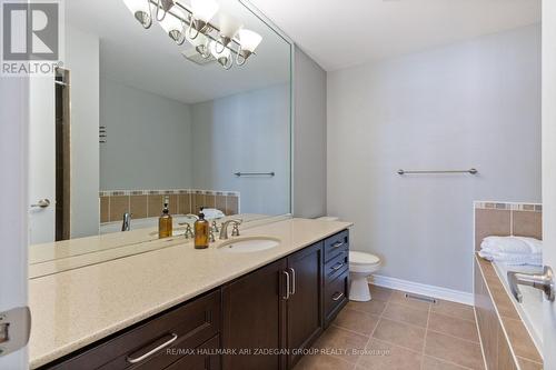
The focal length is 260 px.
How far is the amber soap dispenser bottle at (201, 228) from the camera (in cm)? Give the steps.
Endpoints: (202, 208), (201, 249)
True size ≈ 21.9 cm
Size in the image = sqrt((202 - 201)^2 + (249 - 208)^2) = 41 px
Distance = focal length * true size / size in the image = 260 * 21.9 / 41 = 138.9 cm
